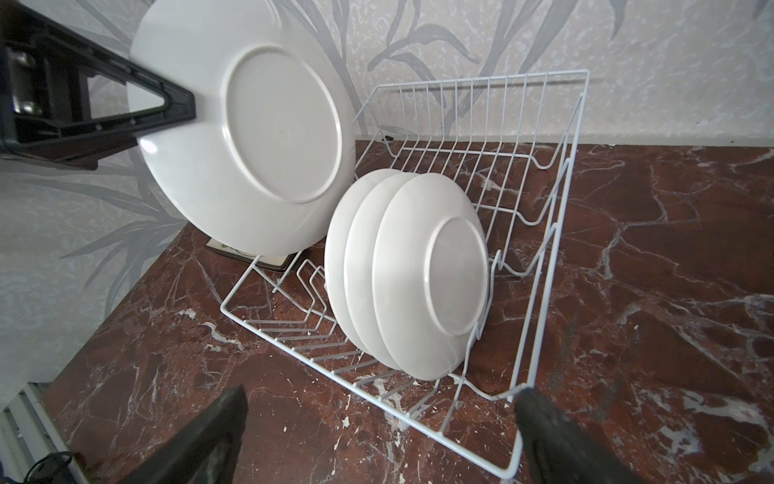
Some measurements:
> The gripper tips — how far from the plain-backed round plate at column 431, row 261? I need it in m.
About 0.159 metres
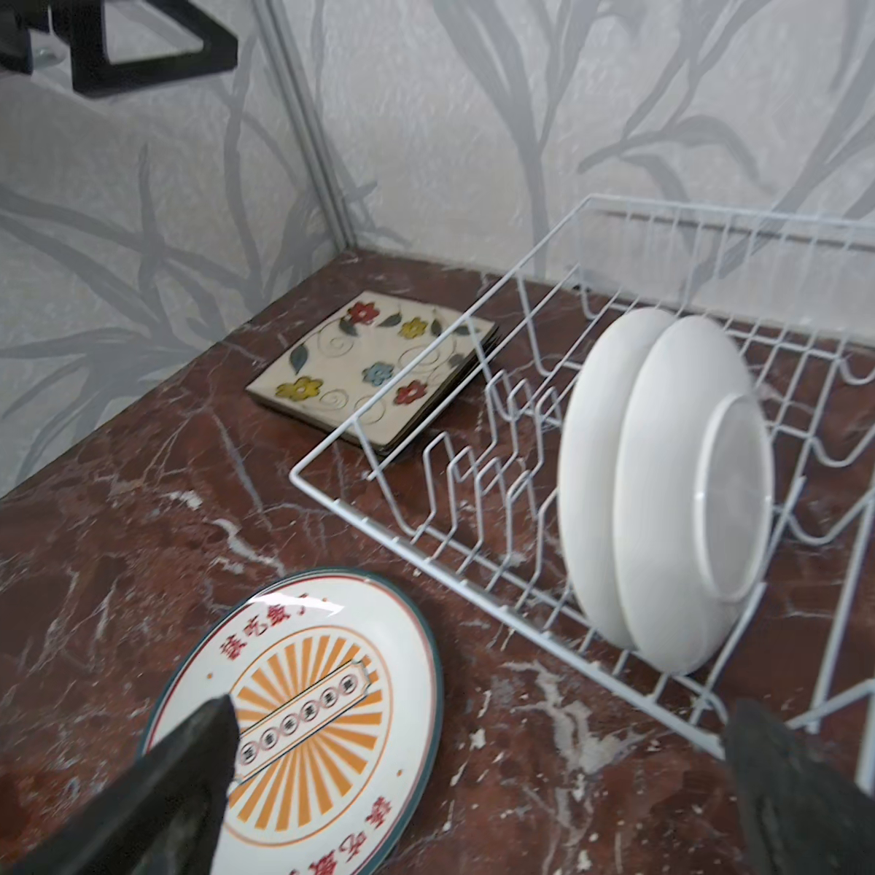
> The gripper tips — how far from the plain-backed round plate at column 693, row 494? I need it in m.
About 0.188 metres
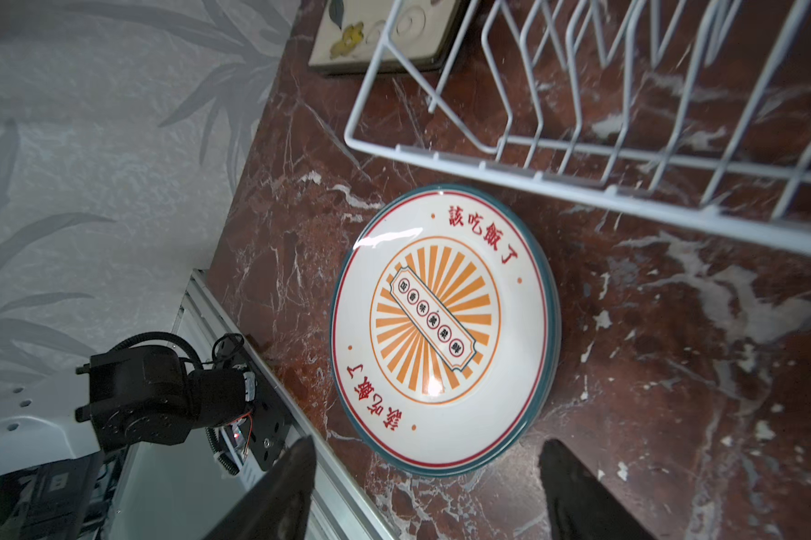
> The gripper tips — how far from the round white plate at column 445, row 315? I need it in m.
About 0.153 metres
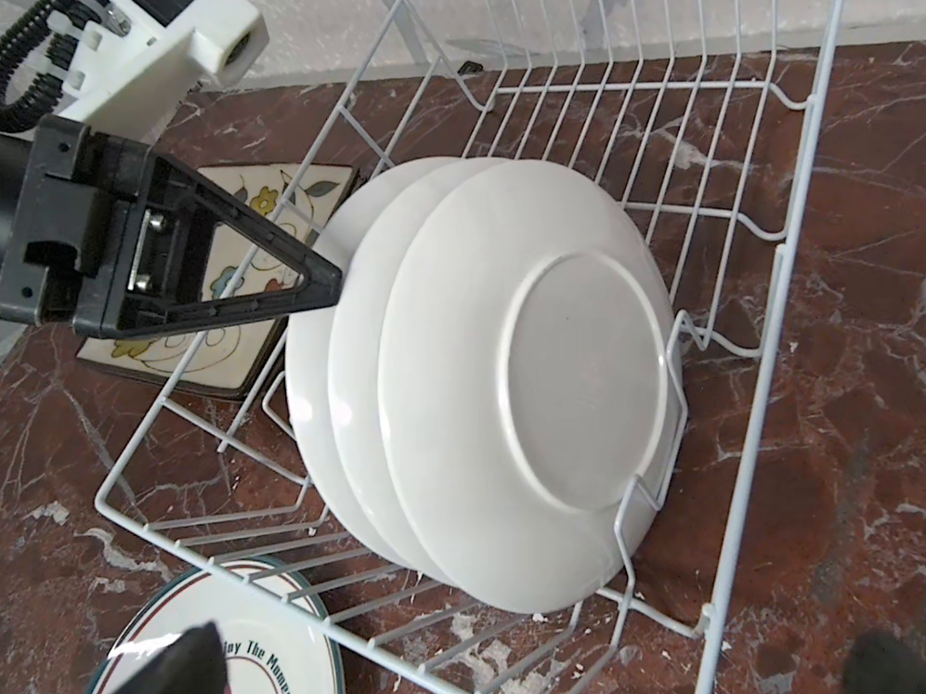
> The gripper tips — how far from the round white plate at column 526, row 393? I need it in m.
About 0.168 metres
